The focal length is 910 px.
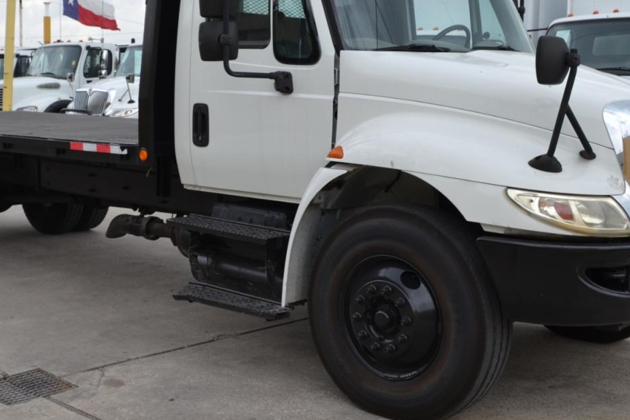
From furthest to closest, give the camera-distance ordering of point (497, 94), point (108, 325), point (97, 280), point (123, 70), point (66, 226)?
point (123, 70)
point (66, 226)
point (97, 280)
point (108, 325)
point (497, 94)

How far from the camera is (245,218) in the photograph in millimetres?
5335

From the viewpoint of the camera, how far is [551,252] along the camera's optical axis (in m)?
3.98

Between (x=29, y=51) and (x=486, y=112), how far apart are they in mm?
19843

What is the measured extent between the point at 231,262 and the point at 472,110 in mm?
1748

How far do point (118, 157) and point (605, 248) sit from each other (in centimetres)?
324

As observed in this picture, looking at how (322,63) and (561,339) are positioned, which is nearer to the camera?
(322,63)

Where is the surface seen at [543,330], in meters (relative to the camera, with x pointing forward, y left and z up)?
(6.34, -1.55, -0.82)

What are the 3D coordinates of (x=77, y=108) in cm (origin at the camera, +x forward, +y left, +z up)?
(1586, 422, 181)

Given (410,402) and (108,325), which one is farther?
(108,325)

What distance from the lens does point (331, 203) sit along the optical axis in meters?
4.85

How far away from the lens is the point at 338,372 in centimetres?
468

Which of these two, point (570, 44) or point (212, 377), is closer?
point (212, 377)

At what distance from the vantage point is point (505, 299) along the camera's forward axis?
4130 millimetres

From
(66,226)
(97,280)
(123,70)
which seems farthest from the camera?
(123,70)

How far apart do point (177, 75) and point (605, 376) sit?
10.1 feet

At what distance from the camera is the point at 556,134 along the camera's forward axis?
3954 mm

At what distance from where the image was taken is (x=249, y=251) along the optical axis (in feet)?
17.0

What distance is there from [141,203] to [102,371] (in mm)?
1473

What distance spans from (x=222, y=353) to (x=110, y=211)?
647cm

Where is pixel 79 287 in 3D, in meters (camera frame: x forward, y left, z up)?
(7.42, 1.95, -0.64)

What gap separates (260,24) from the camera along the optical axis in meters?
4.99

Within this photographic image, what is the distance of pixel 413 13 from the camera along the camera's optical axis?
4.94 metres
